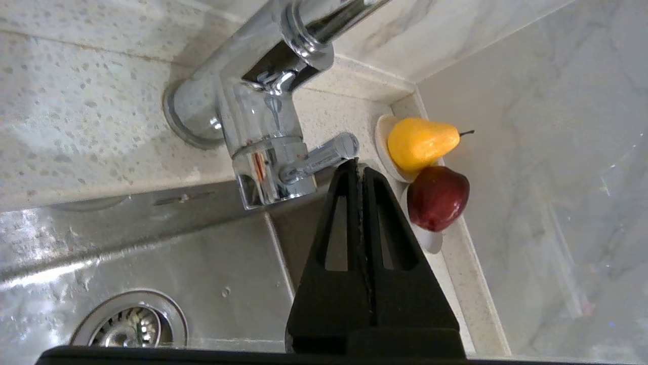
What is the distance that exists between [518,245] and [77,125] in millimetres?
518

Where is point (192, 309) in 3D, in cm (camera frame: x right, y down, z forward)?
(-17.7, 16.4, 43.7)

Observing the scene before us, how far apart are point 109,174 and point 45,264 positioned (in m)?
0.225

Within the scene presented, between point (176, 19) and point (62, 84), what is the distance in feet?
0.252

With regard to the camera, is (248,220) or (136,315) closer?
(136,315)

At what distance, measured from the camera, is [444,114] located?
1.678ft

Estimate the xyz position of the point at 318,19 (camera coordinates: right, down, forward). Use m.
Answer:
(-0.003, -0.091, 0.178)

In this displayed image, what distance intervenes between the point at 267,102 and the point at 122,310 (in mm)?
338

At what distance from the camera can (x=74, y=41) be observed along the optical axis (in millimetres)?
187

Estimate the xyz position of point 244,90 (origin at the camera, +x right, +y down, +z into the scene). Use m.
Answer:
(-0.048, -0.057, 0.196)

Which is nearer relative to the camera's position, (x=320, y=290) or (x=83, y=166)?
(x=320, y=290)

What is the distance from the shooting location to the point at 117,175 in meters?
0.196

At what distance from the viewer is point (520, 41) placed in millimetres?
444

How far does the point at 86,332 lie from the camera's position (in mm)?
355

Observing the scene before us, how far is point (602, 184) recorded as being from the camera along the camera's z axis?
0.410m

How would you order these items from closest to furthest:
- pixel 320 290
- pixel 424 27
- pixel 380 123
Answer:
1. pixel 320 290
2. pixel 424 27
3. pixel 380 123

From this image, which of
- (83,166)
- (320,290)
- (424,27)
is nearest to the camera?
(320,290)

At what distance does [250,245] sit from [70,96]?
14.69 inches

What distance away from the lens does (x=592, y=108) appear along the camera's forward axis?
0.410 m

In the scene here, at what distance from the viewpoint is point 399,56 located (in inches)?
16.14

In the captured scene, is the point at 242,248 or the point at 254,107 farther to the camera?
the point at 242,248

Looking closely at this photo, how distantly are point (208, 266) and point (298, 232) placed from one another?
0.144 metres

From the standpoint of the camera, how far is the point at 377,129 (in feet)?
1.557
